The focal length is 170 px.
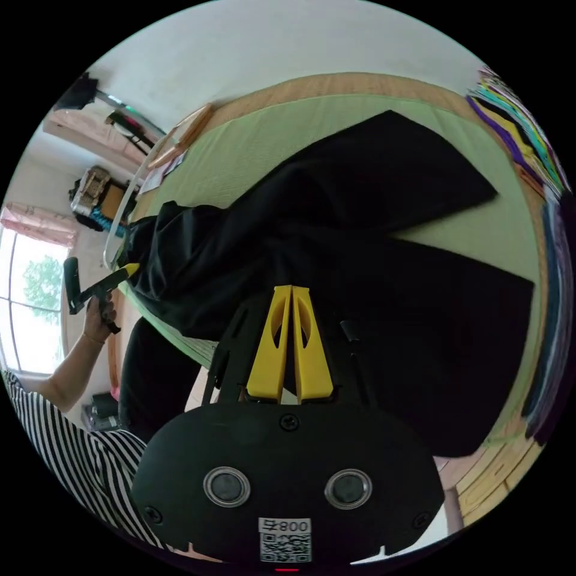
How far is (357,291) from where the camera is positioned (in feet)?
0.711

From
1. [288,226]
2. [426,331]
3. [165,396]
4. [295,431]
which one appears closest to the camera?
[295,431]

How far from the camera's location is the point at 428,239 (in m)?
0.201

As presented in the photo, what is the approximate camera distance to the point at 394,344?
7.73 inches

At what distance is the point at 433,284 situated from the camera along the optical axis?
0.186 meters

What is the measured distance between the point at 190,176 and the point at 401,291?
2.275 feet

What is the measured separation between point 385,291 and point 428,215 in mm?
150

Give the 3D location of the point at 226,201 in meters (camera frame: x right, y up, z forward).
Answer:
(-0.153, 0.216, 0.347)

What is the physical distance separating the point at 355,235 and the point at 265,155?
0.309 meters

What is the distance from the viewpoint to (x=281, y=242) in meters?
0.259

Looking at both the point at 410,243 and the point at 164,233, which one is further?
the point at 164,233

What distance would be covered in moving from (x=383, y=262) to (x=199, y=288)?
0.323 meters

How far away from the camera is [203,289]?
0.302m

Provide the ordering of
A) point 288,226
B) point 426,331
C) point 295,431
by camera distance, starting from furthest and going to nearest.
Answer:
point 288,226 > point 426,331 > point 295,431

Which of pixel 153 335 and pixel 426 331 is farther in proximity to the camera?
pixel 153 335

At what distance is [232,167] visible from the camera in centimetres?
36.4

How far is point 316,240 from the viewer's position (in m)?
0.239

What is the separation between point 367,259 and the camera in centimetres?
21.5

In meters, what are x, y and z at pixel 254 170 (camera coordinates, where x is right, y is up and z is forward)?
(-0.088, 0.289, 0.331)

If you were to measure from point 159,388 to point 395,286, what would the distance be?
0.602 metres

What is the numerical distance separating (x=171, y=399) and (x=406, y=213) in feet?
2.320

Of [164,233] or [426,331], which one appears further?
[164,233]

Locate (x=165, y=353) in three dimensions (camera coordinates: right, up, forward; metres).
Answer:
(-0.373, -0.175, 0.405)
